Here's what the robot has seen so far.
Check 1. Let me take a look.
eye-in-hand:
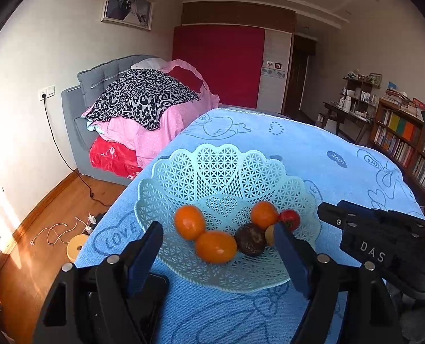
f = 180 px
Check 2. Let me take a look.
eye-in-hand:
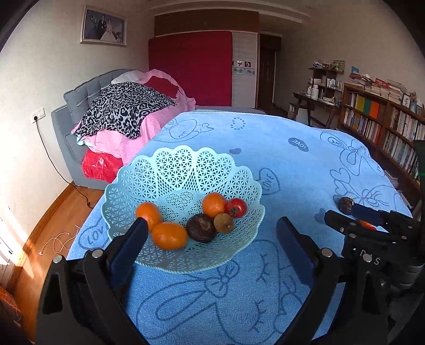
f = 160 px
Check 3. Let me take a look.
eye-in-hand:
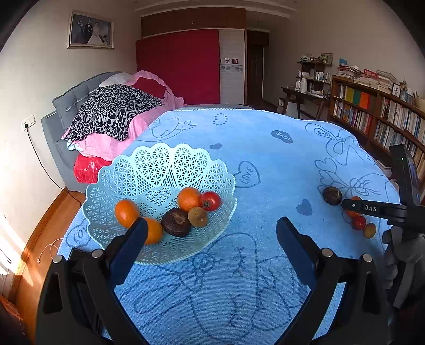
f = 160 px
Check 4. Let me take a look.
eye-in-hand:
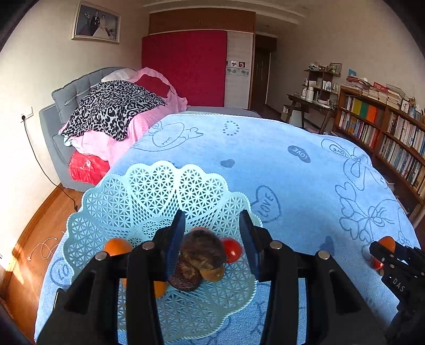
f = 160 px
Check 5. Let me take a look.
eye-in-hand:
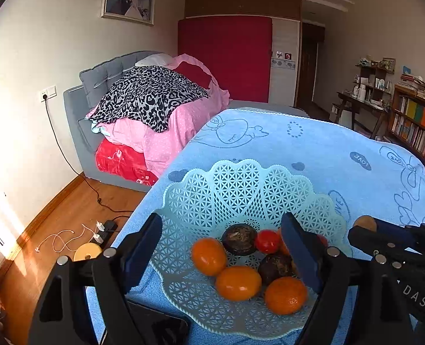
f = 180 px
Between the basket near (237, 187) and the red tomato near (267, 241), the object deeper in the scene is the basket.
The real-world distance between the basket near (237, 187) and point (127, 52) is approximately 235.4 cm.
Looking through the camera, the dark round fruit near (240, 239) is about 18.5 cm away.
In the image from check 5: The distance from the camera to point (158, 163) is 114.5 cm.
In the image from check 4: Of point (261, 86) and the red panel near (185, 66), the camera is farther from point (261, 86).
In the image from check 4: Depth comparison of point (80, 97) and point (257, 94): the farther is point (257, 94).
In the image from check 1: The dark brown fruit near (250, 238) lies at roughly 18.0 cm from the camera.
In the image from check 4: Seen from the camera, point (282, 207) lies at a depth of 24.4 cm.
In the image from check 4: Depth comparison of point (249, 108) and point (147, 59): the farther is point (249, 108).
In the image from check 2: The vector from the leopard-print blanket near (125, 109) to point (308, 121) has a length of 318.6 cm.
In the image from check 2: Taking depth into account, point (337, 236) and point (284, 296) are 14.1 cm apart.
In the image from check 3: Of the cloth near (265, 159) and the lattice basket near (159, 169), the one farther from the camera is the cloth.
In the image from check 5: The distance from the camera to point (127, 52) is 170.7 cm.
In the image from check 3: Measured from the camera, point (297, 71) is 256.2 cm away.
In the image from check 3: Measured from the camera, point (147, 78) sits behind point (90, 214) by 167.1 cm.
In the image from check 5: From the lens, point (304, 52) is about 398.0 cm away.
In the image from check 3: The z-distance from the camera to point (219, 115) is 53.8 cm.
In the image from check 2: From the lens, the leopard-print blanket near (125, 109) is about 101.7 cm away.
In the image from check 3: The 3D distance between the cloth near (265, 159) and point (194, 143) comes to 17.8 cm.
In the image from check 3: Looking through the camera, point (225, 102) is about 350.6 cm away.
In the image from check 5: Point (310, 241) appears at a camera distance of 7.7 cm.
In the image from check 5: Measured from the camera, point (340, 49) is 255.3 cm away.
